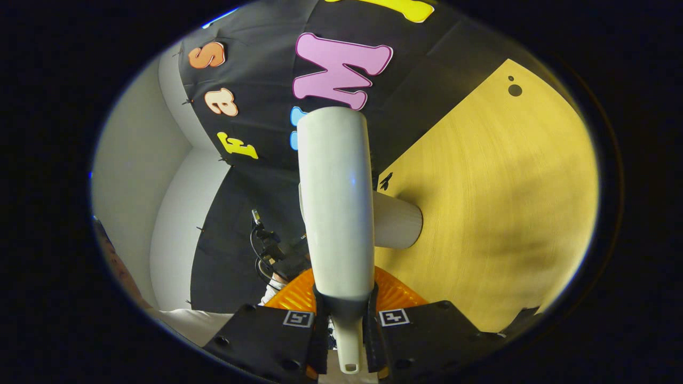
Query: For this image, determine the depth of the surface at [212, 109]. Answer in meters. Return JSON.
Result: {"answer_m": 0.752}
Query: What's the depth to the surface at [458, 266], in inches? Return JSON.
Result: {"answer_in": 12.5}
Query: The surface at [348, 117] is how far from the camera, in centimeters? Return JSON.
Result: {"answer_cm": 7.7}
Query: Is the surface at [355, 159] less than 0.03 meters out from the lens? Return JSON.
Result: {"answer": false}
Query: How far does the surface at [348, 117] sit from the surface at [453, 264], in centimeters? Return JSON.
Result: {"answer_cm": 45.4}
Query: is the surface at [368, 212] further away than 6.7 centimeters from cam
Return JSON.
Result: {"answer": true}
